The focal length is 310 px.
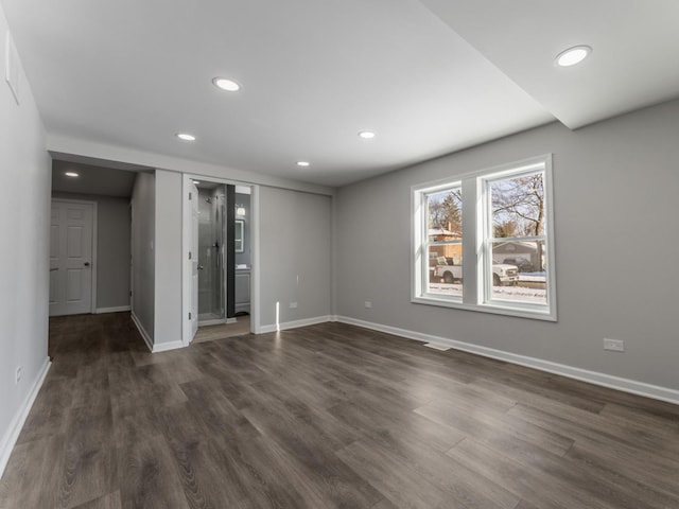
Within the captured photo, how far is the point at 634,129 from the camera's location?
100 inches

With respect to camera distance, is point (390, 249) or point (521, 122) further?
point (390, 249)

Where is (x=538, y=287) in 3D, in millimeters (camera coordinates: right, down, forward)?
(2047, 344, 3201)

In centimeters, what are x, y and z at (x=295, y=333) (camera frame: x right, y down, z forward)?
(-65, 117, 462)

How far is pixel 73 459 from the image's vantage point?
1.73m

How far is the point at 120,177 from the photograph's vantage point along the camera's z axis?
17.3 ft

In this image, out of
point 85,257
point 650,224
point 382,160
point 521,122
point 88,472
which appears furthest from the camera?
point 85,257

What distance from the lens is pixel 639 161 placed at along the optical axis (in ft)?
8.30

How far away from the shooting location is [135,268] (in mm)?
5773

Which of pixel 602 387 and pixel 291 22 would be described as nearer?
pixel 291 22

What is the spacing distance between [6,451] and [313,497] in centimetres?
174

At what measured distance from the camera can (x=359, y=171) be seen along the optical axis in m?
4.57

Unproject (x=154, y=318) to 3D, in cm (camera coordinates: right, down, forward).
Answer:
(-225, 78, 378)

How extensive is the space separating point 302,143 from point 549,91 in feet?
7.42

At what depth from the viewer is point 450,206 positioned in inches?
160

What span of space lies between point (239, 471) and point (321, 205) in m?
4.37

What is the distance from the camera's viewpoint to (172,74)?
7.06ft

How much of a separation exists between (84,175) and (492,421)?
21.4ft

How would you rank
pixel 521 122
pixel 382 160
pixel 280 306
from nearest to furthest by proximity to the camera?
pixel 521 122
pixel 382 160
pixel 280 306

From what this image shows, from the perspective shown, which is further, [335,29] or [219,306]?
[219,306]

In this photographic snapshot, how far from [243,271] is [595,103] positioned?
18.9 ft

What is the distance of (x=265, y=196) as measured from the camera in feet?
15.7

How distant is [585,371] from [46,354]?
523 cm
